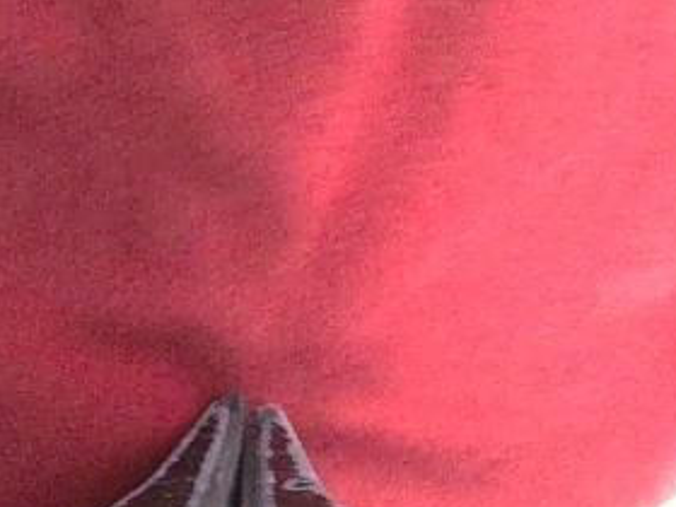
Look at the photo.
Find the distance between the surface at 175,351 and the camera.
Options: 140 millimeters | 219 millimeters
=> 140 millimeters
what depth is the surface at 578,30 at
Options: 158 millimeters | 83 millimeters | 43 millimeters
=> 158 millimeters
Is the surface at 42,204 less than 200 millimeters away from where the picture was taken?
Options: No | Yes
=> Yes
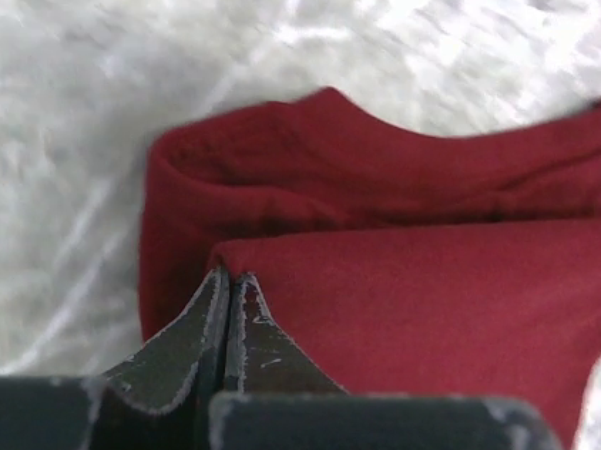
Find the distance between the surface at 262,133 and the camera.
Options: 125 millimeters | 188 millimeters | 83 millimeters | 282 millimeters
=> 188 millimeters
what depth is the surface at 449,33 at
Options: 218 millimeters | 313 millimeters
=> 218 millimeters
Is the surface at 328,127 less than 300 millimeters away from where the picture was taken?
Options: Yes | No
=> Yes
